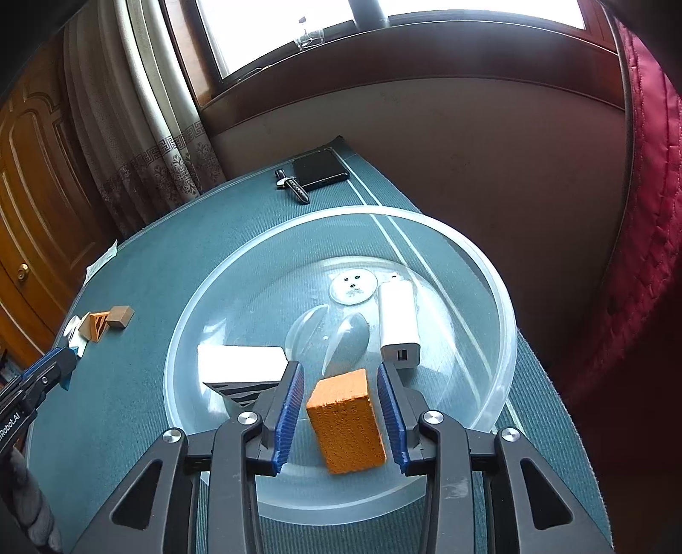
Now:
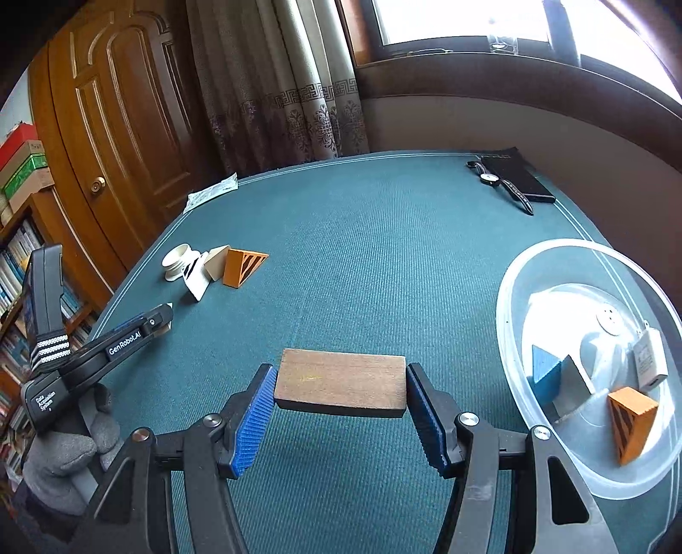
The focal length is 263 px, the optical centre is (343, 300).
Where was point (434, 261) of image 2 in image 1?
[193, 287]
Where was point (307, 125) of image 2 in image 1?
[171, 176]
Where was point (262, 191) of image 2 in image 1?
[127, 254]
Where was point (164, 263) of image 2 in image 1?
[64, 334]
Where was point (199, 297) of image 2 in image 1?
[81, 355]
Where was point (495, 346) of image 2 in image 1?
hidden
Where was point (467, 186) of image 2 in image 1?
[263, 197]
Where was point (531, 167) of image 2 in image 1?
[347, 150]
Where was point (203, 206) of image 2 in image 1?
[94, 277]
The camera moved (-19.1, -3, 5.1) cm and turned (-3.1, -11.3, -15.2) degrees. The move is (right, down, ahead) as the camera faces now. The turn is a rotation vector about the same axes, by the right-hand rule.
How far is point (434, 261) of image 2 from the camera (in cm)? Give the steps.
In image 1: (193, 287)
Lens distortion: too large to triangulate
Estimated depth ≈ 23.9 cm
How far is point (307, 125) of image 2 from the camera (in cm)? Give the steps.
In image 1: (171, 176)
Lens distortion: too large to triangulate
Estimated depth ≈ 67.2 cm
